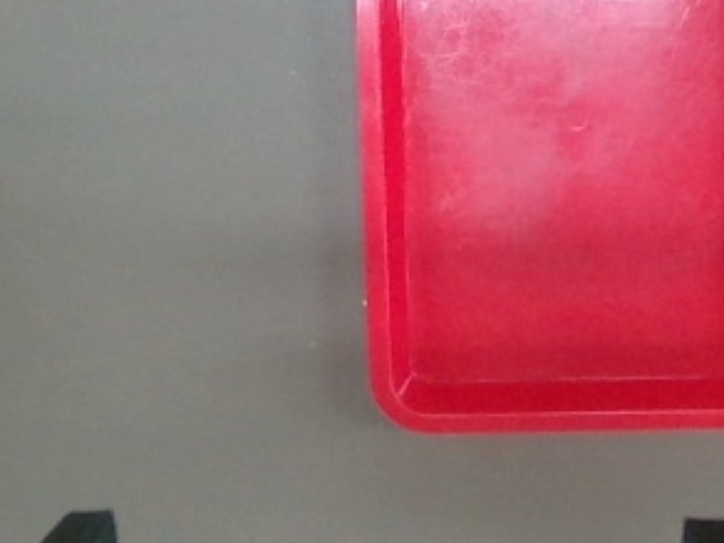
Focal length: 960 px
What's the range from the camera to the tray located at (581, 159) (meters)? 0.590 metres.
